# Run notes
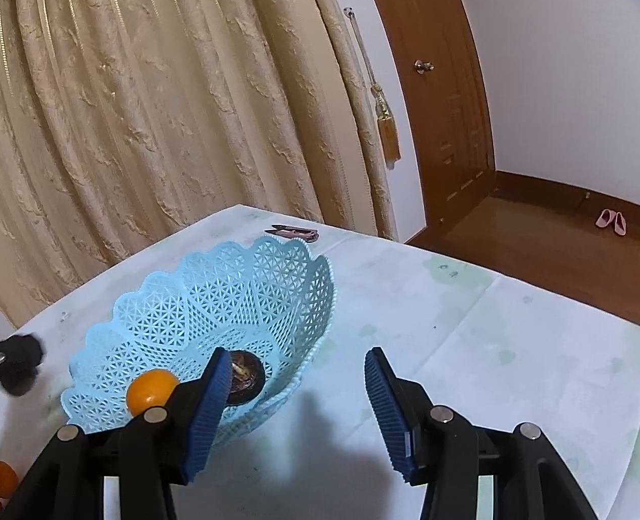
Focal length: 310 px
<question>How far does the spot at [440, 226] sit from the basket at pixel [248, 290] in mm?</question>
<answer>1593 mm.</answer>
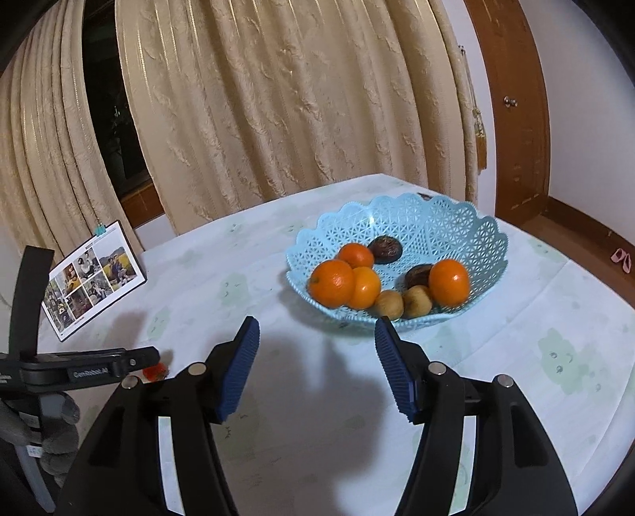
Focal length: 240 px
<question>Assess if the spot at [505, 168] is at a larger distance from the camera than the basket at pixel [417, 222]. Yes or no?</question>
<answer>Yes.</answer>
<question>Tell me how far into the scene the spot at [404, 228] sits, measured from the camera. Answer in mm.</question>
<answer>295 mm.</answer>
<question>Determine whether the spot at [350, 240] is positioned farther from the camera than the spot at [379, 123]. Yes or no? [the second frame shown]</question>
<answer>No.</answer>
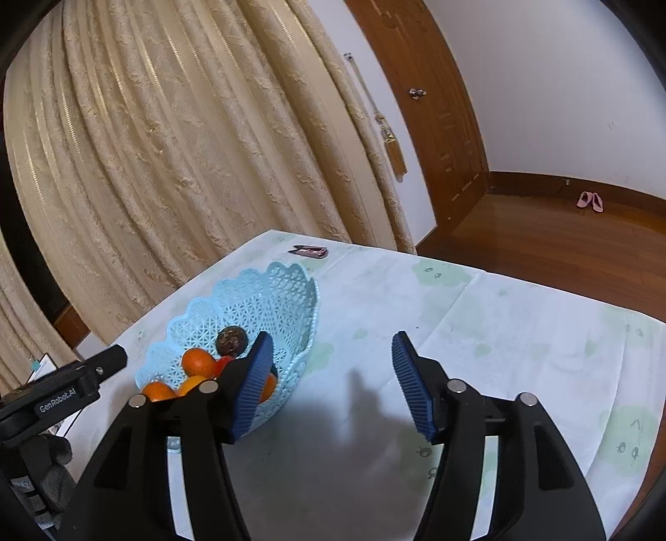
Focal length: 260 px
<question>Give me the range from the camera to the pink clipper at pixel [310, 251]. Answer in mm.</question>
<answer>397 mm.</answer>
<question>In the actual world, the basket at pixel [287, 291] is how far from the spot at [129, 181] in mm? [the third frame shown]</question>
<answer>594 mm.</answer>
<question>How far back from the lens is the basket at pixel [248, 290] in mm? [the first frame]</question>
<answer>271 mm.</answer>
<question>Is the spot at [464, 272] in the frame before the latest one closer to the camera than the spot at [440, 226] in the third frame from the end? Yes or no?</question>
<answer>Yes.</answer>
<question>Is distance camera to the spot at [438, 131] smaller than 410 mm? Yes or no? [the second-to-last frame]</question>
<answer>No.</answer>
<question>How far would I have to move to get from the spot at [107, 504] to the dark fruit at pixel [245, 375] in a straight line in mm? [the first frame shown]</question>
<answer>140 mm.</answer>
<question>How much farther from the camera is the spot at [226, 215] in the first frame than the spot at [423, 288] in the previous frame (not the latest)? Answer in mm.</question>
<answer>361 mm.</answer>
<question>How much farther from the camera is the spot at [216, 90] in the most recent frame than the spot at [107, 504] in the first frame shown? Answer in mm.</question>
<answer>446 mm.</answer>
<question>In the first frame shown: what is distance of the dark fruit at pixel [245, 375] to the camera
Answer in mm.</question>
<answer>178 mm.</answer>
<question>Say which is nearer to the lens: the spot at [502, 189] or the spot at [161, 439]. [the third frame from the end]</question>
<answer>The spot at [161, 439].</answer>
